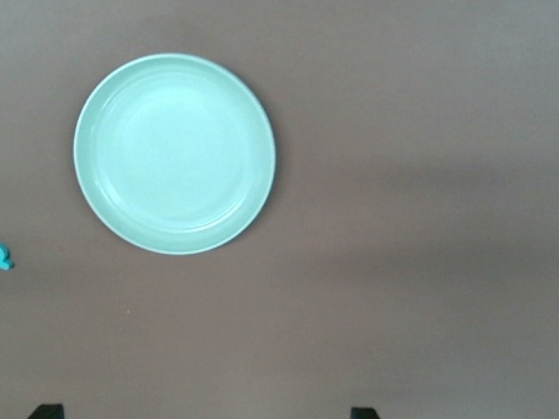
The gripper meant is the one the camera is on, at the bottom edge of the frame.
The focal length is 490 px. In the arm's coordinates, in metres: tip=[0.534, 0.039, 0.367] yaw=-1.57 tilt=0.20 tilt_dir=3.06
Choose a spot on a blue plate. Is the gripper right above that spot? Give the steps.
Blue plate: pixel (175, 143)
Where the gripper would land: (236, 192)
Error right in the image ≈ -0.061 m
Error up in the image ≈ 0.051 m
Image right, in the arm's axes = (cos(yaw), sin(yaw)) = (cos(-1.57), sin(-1.57)) = (0.001, -1.000)
Image up, in the arm's axes = (-sin(yaw), cos(yaw)) = (1.000, 0.001)
Move = error right × image right + error up × image up = -0.061 × (0.001, -1.000) + 0.051 × (1.000, 0.001) = (0.051, 0.061) m
New position = tip + move = (0.534, 0.039) + (0.051, 0.061) = (0.585, 0.100) m
Distance to move = √(0.051² + 0.061²) = 0.080 m
Lined up (within 0.02 m)? 0.080 ≥ 0.02, so no
